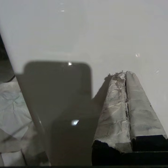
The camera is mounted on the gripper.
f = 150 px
Along the viewing direction, how far away is the point at (13, 147)?
Options: 621 millimeters | 1255 millimeters
621 millimeters

How far away from the viewer does the point at (4, 99) sit?
Options: 233 millimeters | 595 millimeters | 373 millimeters | 950 millimeters
595 millimeters

Taking depth into account, what's the distance between the point at (7, 150) and the point at (22, 136)?
Options: 334 millimeters | 71 millimeters | 154 millimeters | 33 millimeters
71 millimeters

